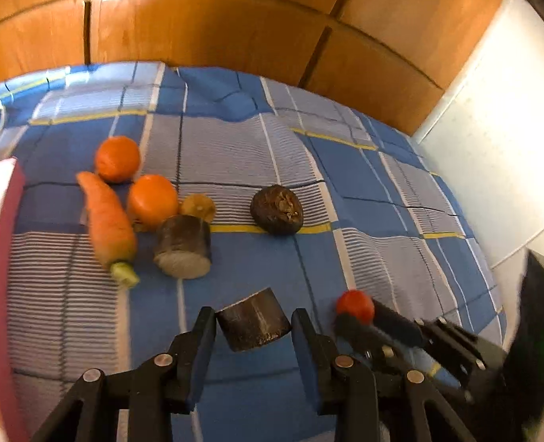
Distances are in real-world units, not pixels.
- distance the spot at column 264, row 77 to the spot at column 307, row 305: 39.7 cm
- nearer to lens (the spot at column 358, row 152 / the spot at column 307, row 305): the spot at column 307, row 305
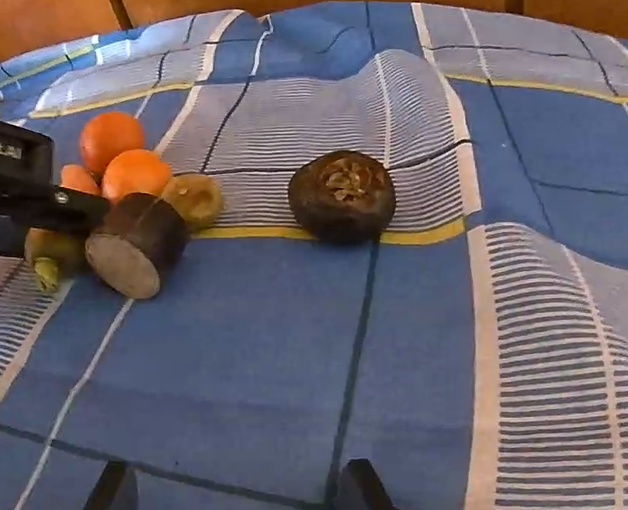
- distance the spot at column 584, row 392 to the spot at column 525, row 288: 4.1 cm
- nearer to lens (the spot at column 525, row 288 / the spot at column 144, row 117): the spot at column 525, row 288
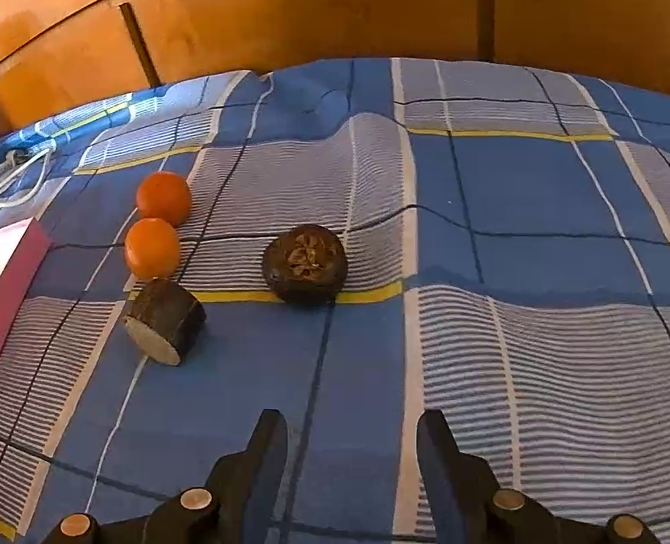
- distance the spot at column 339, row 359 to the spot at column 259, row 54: 38.5 cm
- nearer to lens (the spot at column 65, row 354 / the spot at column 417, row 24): the spot at column 65, row 354
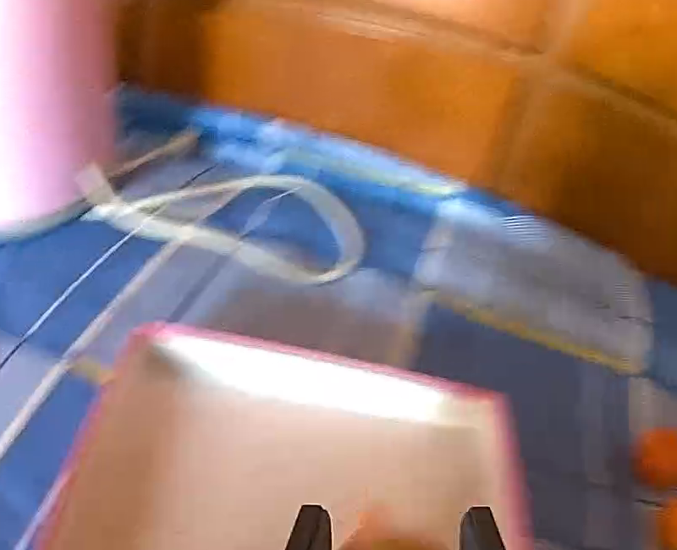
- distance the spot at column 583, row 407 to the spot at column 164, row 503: 25.6 cm
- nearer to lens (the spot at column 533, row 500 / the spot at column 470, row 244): the spot at column 533, row 500
